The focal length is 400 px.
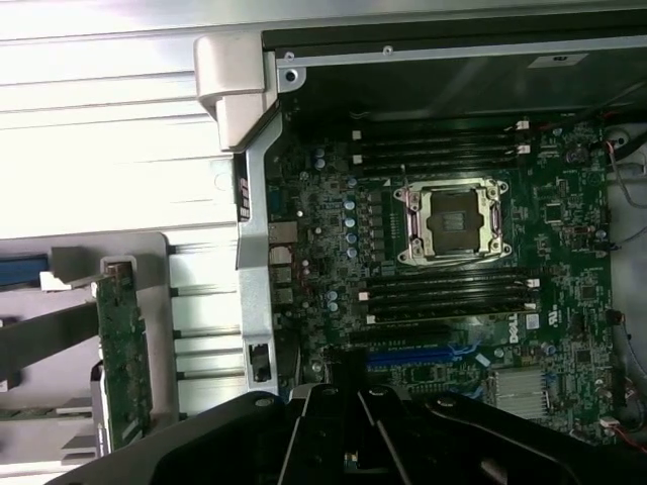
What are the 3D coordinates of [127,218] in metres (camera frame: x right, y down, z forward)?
(-0.181, -0.027, 0.368)

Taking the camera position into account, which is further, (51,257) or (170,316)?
(170,316)

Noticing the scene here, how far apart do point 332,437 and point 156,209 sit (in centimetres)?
33.4

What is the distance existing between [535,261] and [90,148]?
420mm

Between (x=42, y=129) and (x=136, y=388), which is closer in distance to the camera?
(x=136, y=388)

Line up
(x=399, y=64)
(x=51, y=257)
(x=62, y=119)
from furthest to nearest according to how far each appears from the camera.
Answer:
1. (x=62, y=119)
2. (x=51, y=257)
3. (x=399, y=64)

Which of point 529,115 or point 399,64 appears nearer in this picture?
point 399,64

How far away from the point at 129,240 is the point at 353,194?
0.686ft

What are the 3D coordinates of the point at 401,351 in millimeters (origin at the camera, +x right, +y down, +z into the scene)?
(71, 93, 356)

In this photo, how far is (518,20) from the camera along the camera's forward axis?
7.95 inches

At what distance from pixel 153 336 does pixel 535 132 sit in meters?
0.39

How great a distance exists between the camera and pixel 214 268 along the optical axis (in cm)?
37.0

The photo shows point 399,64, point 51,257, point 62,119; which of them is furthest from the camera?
point 62,119

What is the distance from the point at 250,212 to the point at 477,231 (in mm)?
222

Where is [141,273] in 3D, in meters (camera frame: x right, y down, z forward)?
(-0.152, 0.022, 0.333)

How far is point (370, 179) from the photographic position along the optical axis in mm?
350

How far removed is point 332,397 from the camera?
0.11 metres

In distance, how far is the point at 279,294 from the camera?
0.34m

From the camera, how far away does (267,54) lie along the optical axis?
0.658 ft

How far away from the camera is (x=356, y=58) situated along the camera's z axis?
0.20 metres

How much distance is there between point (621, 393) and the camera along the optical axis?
362 mm

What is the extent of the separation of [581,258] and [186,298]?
0.36 metres

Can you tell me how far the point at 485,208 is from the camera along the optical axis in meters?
0.35
